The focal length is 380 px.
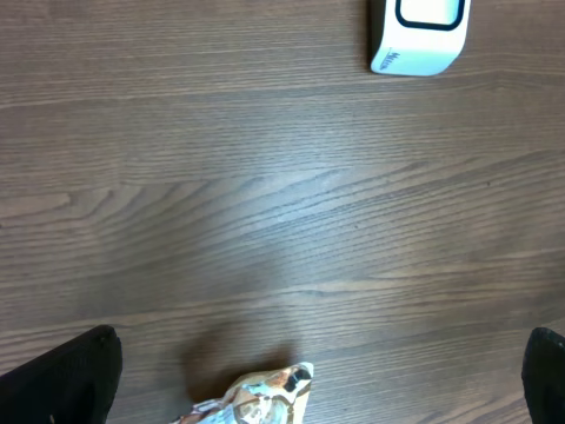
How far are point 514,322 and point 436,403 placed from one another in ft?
0.445

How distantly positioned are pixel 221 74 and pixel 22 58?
0.617ft

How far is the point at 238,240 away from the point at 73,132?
193mm

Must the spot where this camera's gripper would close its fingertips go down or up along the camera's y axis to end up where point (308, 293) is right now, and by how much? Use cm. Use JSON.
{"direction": "down", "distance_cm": 5.4}

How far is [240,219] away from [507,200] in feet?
1.045

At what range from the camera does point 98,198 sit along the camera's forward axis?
1.289ft

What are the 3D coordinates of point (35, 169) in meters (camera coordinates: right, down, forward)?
(-0.236, -0.041, 0.389)

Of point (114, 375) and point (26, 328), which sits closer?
point (114, 375)

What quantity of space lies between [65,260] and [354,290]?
292 millimetres

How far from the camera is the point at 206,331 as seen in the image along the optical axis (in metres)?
0.397

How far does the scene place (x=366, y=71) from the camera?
427 mm

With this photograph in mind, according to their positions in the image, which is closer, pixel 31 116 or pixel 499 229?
pixel 31 116

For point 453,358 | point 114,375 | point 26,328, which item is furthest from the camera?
point 453,358

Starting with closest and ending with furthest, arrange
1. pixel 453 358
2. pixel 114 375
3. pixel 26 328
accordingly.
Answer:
pixel 114 375
pixel 26 328
pixel 453 358

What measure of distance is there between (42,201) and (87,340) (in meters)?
0.356

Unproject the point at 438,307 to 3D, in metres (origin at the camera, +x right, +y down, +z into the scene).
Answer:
(0.179, 0.110, 0.423)

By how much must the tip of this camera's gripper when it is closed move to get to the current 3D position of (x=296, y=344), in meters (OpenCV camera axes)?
(0.007, 0.107, 0.311)

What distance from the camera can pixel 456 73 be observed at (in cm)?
43.9

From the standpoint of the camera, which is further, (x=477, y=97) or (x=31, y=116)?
(x=477, y=97)

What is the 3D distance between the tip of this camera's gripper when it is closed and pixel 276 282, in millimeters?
314

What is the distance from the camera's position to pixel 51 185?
389 millimetres

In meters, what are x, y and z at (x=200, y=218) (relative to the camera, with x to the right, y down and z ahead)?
(-0.083, 0.007, 0.402)

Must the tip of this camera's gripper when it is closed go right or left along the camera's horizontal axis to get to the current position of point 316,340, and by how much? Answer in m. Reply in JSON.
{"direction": "right", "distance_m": 0.029}

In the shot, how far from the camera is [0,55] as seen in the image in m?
0.390

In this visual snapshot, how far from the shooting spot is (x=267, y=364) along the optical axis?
1.316 feet

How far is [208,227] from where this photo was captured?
402 mm

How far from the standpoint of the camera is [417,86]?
0.433 m
